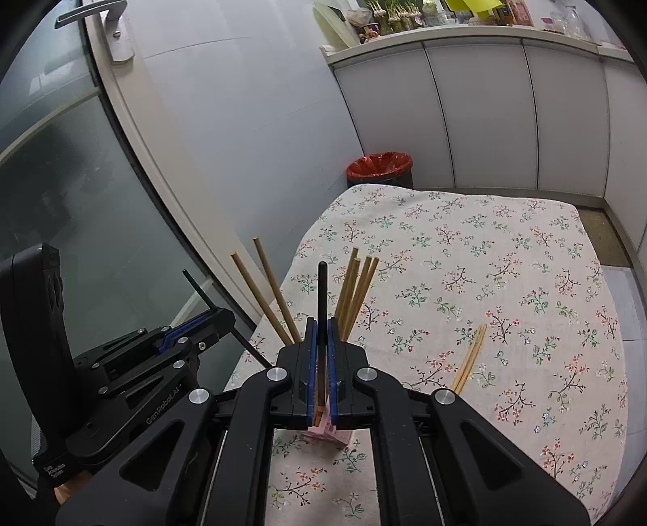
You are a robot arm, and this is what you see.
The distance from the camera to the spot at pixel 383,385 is seven centimetres.
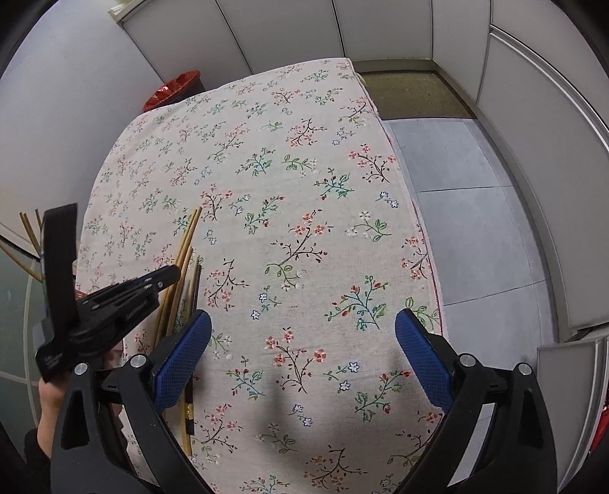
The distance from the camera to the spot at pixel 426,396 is fourteen centimetres.
